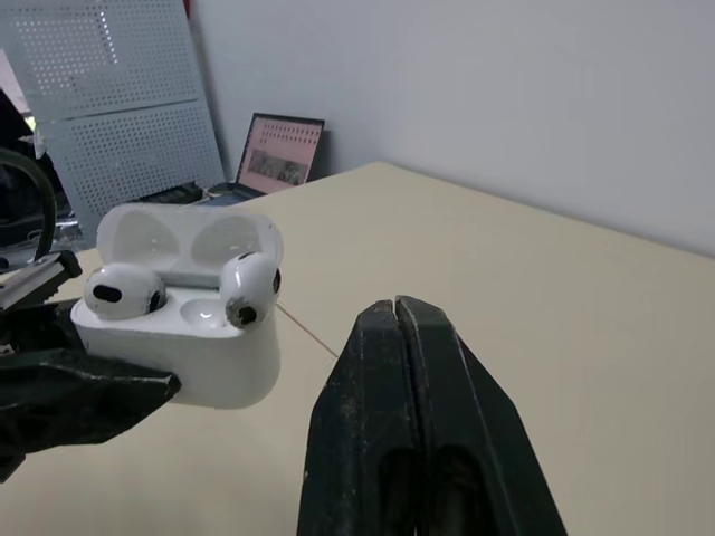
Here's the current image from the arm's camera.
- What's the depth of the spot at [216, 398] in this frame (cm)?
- 13.1cm
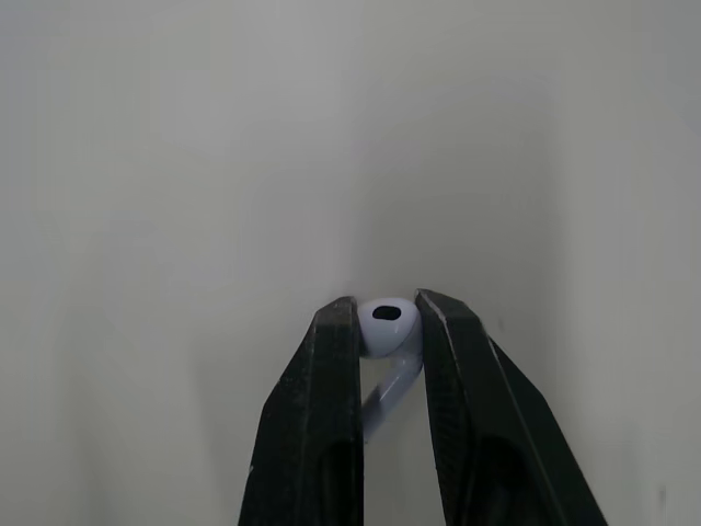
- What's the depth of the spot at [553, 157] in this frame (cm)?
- 10.3cm
